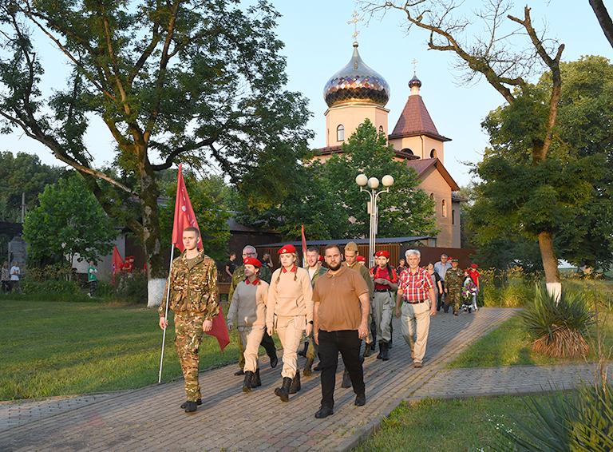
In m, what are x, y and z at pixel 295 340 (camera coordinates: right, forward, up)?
(-0.14, 7.41, -1.45)

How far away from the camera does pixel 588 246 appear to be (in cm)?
3675

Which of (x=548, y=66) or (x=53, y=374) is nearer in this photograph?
(x=53, y=374)

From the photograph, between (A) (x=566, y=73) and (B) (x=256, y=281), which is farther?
(A) (x=566, y=73)

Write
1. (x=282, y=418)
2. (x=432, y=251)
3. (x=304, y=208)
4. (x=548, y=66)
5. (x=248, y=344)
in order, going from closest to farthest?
(x=282, y=418), (x=248, y=344), (x=548, y=66), (x=432, y=251), (x=304, y=208)

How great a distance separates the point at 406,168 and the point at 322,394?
36068mm

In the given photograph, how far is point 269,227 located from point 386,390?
28.9 m

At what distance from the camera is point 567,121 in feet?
110

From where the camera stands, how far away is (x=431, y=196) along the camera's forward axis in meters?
48.6

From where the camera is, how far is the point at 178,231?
29.2 feet

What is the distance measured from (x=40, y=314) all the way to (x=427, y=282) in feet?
47.7

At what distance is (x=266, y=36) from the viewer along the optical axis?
80.2 ft

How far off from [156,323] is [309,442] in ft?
38.8

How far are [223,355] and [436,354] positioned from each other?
3939 mm

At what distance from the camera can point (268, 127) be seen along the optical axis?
23375mm

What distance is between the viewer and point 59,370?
910 cm

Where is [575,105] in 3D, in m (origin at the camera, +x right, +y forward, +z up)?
(16.45, 35.75, 7.39)

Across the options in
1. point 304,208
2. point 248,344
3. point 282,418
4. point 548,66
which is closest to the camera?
point 282,418

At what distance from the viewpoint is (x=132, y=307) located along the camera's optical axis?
22.5 metres

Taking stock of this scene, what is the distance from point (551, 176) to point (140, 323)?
498 inches

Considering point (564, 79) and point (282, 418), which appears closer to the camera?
point (282, 418)

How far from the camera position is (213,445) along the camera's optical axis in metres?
5.40

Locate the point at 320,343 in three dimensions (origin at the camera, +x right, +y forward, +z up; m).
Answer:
(0.16, 6.78, -1.36)
